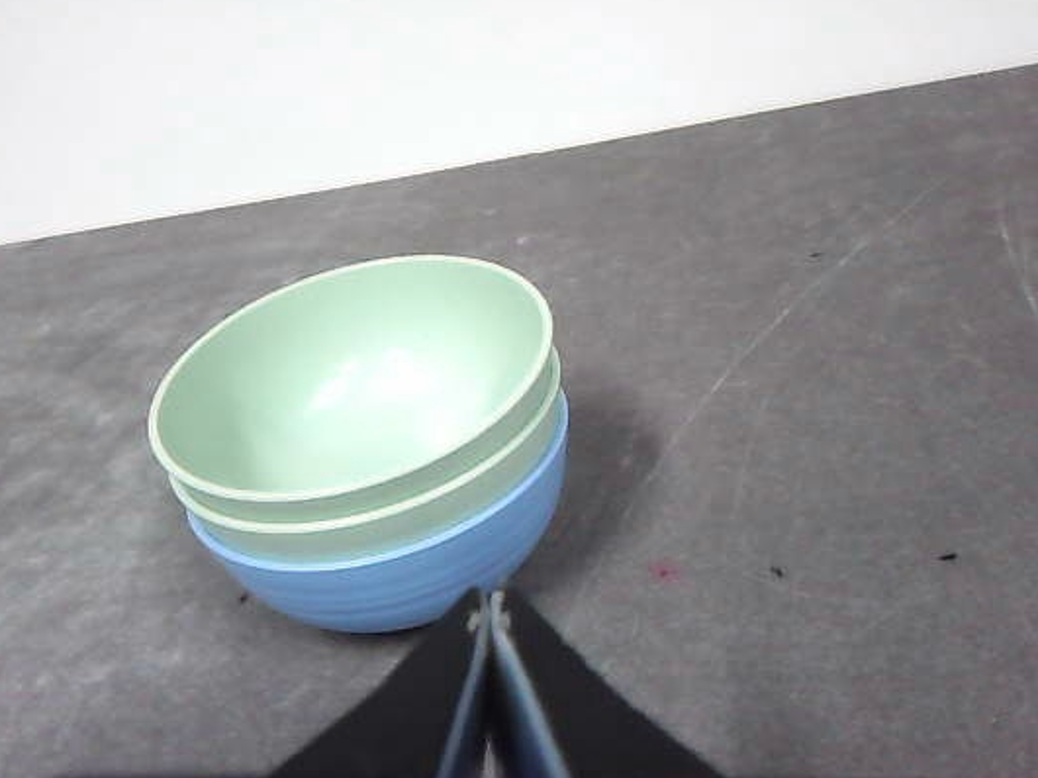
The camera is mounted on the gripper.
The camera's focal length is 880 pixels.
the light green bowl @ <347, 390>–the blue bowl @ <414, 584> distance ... 143 millimetres
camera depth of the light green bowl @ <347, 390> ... 386 millimetres
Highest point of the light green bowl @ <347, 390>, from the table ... 89 millimetres
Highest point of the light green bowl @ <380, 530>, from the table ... 68 millimetres
